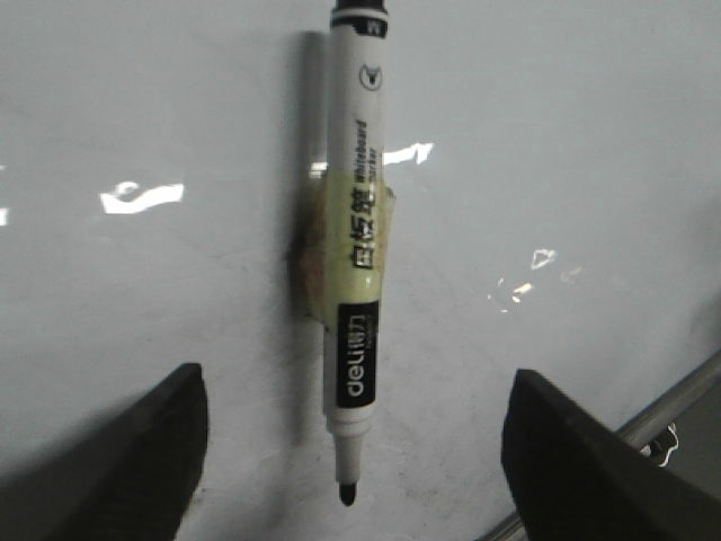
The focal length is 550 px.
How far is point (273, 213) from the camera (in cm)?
16.0
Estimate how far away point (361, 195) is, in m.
0.137
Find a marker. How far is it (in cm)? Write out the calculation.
Position in the image: (354, 247)
Endpoints: (325, 252), (383, 253)
Apparent span = sqrt((383 - 325)**2 + (253 - 252)**2) = 58 px
Real span ~ 1.5 cm
Distance from the camera = focal length * real span / apparent span = 550 * 1.5 / 58 = 14.2 cm
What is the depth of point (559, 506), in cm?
9.1
